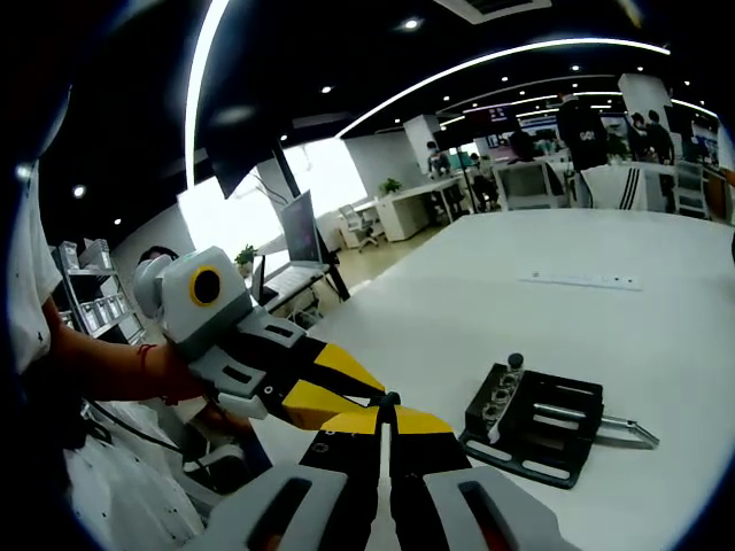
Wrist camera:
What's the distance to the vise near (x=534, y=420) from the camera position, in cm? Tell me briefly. Estimated at 19.3 cm.
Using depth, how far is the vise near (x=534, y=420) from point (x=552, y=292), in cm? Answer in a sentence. That's roughly 30.2 cm.
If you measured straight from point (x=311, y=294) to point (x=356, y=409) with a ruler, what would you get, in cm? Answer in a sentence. It's about 286.4 cm.
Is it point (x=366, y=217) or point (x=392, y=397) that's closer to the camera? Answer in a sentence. Point (x=392, y=397) is closer.
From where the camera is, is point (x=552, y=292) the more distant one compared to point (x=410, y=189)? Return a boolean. False
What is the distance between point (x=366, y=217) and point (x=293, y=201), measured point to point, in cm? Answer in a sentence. The distance is about 385.6 cm.
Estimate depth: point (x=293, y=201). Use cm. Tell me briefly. Maybe 80.0 cm.
